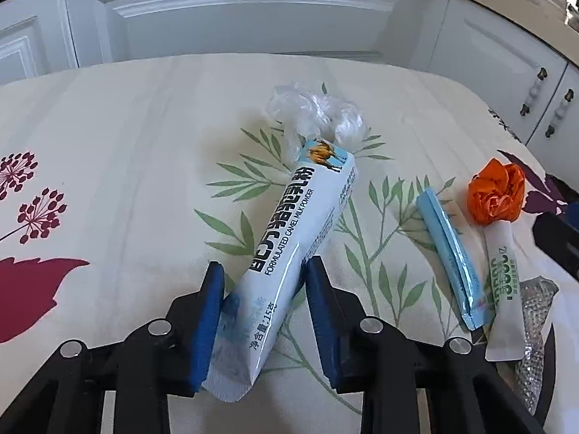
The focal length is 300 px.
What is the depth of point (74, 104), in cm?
23.7
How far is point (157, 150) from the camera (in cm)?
19.5
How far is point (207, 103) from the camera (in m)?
0.239
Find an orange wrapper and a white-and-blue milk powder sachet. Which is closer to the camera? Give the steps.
Orange wrapper: at (496, 189), depth ≈ 15.4 cm
White-and-blue milk powder sachet: at (313, 200), depth ≈ 13.4 cm
Depths: 13.4 < 15.4
Closer to the camera: white-and-blue milk powder sachet
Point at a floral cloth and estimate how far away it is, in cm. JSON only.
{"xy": [97, 187], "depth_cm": 17.0}
